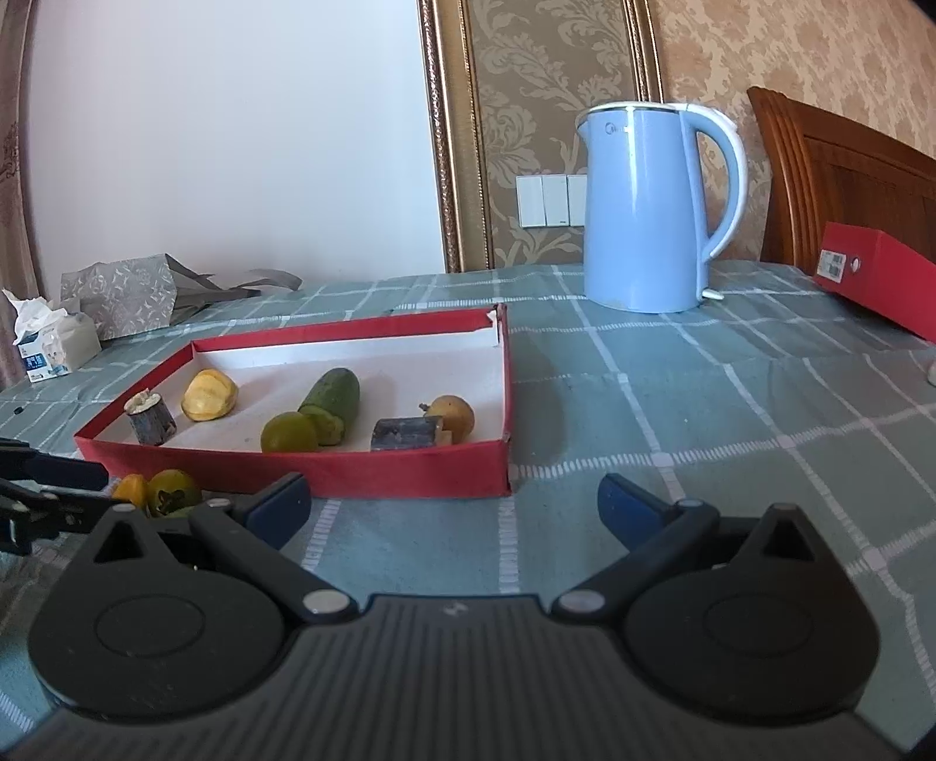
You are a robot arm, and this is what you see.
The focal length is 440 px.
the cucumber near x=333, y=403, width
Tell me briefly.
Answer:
0.034 m, roughly.
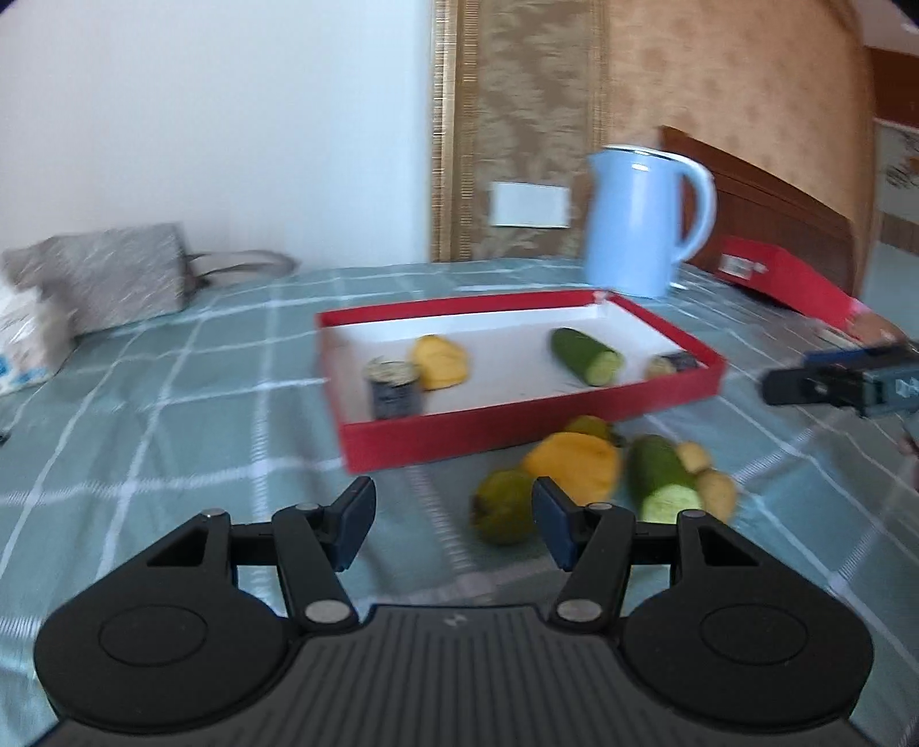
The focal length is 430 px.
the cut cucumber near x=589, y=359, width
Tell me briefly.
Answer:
0.033 m, roughly.
